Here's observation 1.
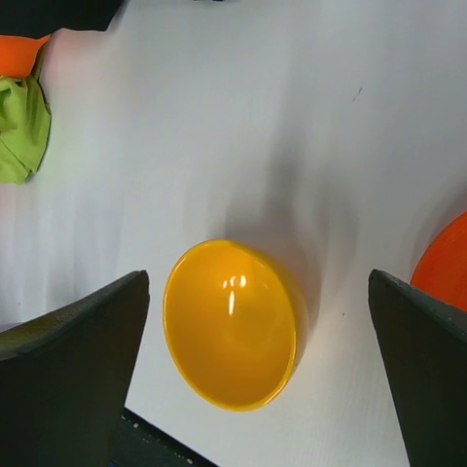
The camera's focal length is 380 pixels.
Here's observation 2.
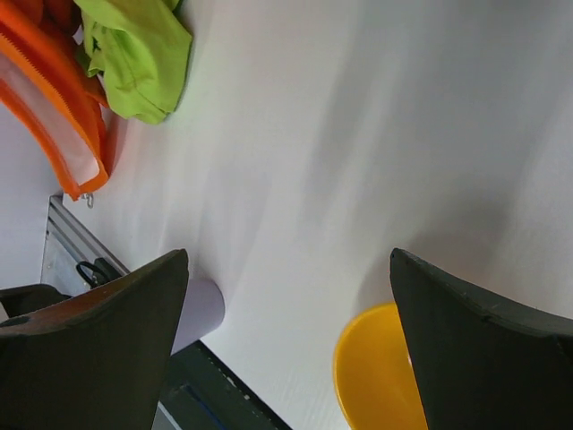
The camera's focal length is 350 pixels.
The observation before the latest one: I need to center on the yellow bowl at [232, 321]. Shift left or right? Left.
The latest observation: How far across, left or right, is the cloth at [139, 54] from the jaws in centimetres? Left by 15.3 cm.
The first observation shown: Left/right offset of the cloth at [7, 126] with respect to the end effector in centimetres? Left by 28.9 cm.
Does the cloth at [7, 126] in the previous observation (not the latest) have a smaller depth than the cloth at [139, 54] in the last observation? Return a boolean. False
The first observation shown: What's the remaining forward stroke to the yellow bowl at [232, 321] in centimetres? Approx. 5.1 cm.
